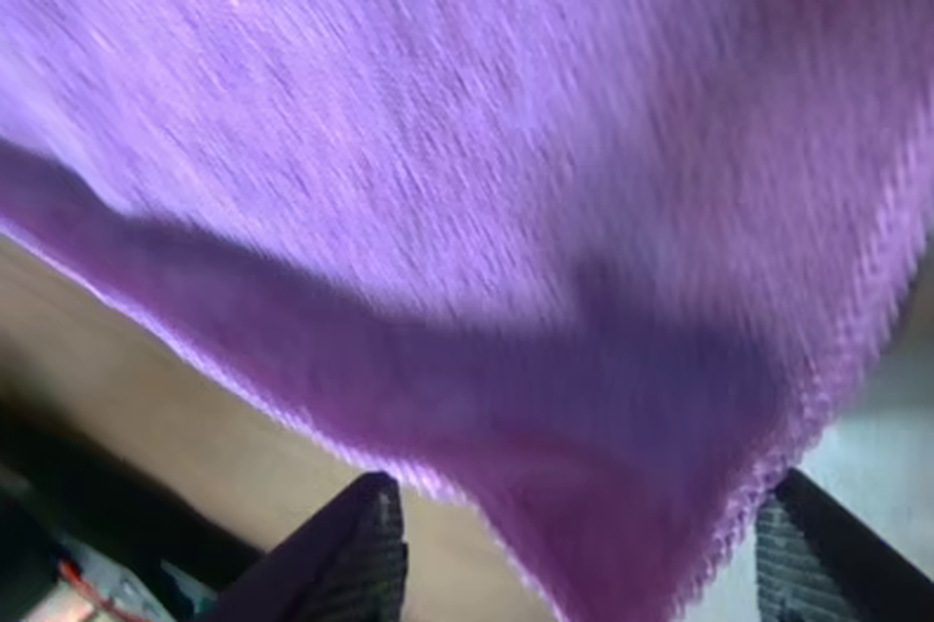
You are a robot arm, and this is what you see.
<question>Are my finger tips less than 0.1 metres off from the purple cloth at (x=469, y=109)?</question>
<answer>Yes</answer>
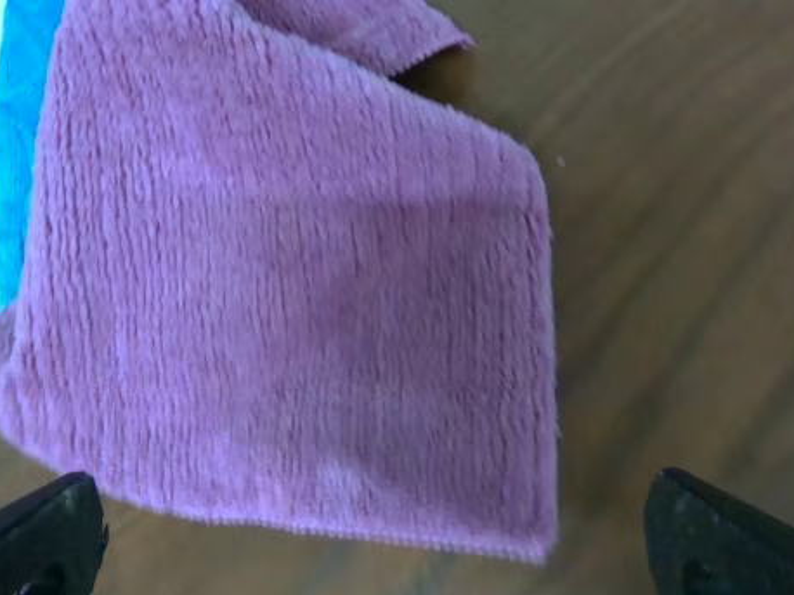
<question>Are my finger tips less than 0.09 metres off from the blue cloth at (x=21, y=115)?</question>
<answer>No</answer>
